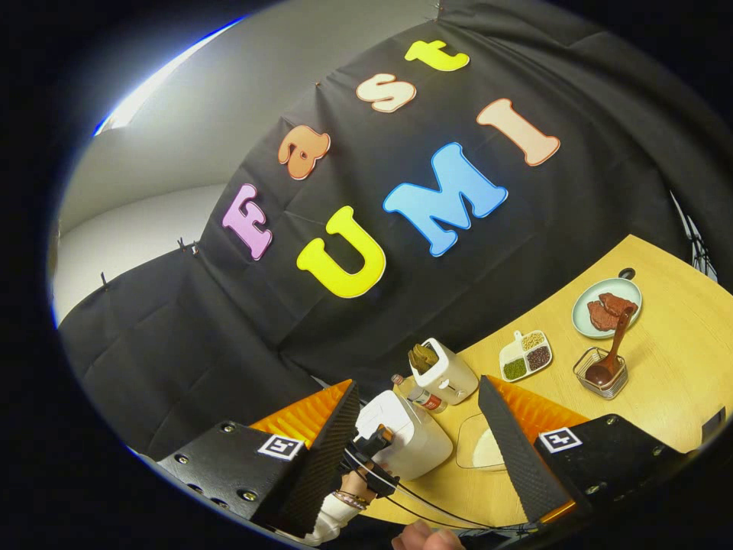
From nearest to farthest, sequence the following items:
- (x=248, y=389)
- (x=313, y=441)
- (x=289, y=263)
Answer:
(x=313, y=441) → (x=289, y=263) → (x=248, y=389)

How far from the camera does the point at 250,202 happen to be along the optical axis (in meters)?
0.95

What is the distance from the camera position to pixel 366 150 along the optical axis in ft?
2.54

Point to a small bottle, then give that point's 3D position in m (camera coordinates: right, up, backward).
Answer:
[420, 397], at (0.144, -0.415, -0.638)

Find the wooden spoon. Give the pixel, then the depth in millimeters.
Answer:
[611, 355], 238 millimeters

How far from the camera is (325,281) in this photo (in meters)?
0.96

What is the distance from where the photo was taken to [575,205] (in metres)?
0.59

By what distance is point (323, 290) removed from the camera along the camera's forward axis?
98.6 cm

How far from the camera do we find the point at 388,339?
1.00 m

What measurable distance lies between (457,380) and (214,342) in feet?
4.06

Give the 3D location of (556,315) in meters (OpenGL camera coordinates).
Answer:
(0.562, -0.138, -0.568)

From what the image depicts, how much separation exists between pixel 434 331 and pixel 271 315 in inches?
29.37

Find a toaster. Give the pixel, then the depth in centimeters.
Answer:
(447, 370), 59.8 centimeters

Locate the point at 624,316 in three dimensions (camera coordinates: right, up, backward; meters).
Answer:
(0.386, -0.073, -0.212)

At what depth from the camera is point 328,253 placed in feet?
3.06

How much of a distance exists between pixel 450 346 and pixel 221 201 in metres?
1.29

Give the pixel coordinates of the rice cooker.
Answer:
(405, 431)

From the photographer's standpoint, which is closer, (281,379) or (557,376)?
(557,376)

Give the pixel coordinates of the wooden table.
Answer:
(687,367)

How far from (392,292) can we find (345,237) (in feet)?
0.96

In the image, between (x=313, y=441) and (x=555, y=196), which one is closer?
(x=313, y=441)

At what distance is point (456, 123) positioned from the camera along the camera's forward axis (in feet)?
2.12
